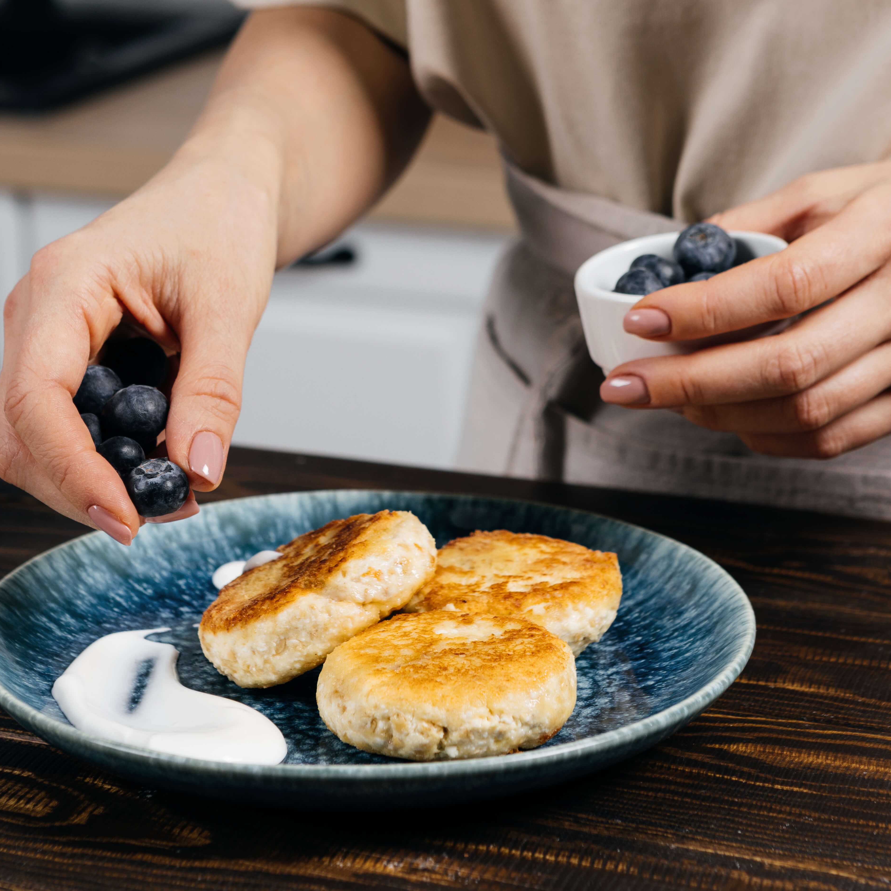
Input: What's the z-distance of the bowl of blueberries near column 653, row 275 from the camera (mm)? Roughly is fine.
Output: About 732 millimetres.
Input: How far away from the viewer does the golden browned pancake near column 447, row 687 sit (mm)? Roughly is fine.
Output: Maybe 609 millimetres.
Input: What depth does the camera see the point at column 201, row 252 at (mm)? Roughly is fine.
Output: Depth: 734 millimetres.
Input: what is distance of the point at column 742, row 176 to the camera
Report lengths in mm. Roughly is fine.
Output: Depth: 898 millimetres.
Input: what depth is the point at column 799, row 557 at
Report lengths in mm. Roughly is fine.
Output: Around 781 millimetres.
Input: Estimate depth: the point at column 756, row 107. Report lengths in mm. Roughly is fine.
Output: I'd say 880 millimetres.
